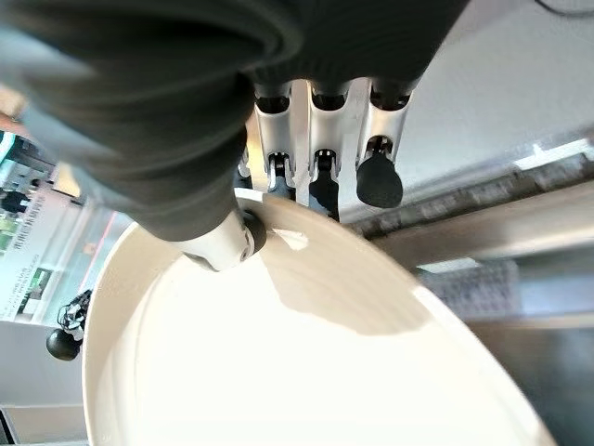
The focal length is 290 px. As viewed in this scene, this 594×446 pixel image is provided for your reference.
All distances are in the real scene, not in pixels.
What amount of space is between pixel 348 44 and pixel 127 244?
15.0 cm

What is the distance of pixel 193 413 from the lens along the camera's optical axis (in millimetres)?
168

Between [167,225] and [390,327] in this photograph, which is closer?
[167,225]

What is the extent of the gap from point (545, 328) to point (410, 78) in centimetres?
14.7

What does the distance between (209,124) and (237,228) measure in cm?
4.3

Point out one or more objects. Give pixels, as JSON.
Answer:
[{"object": "cream plate", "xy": [306, 344]}]

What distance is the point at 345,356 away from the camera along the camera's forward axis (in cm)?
13.9

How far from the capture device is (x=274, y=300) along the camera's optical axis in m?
0.156

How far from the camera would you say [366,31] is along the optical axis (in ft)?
0.213

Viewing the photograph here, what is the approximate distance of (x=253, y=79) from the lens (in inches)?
2.77

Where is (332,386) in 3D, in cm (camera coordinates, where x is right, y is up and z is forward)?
(2.4, -7.1, 14.2)

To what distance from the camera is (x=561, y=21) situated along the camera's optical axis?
208 mm

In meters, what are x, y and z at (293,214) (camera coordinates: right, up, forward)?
(0.004, 0.009, 0.109)

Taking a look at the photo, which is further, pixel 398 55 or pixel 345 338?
pixel 345 338

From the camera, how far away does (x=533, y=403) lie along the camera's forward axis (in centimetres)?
14.0

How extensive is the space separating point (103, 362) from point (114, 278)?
58 mm

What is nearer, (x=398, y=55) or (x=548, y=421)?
(x=398, y=55)

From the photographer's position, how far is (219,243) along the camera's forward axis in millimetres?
94
